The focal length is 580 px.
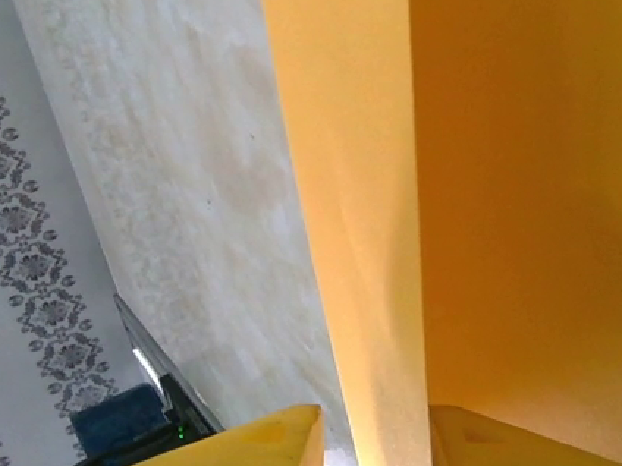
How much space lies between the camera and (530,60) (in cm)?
7.2

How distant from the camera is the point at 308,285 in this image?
0.582 ft

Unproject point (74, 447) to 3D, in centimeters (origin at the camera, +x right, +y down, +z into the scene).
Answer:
(-29.0, 26.5, 74.9)

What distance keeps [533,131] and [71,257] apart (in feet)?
2.282

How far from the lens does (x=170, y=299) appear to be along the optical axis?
1.300 ft

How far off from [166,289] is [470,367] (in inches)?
12.77

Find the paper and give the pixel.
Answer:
[344, 151]

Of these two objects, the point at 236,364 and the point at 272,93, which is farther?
the point at 236,364

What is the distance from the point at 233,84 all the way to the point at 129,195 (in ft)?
0.806

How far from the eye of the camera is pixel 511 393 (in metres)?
0.097

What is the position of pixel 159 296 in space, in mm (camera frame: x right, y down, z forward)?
(-109, 46, 434)

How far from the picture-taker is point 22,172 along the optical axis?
658mm

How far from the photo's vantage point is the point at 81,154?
538 mm

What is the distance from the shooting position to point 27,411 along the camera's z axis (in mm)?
713

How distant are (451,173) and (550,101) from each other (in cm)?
2.0

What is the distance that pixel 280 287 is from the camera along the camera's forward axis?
0.201 metres

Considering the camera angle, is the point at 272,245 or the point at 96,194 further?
the point at 96,194

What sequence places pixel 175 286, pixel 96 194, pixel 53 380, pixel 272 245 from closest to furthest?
pixel 272 245
pixel 175 286
pixel 96 194
pixel 53 380
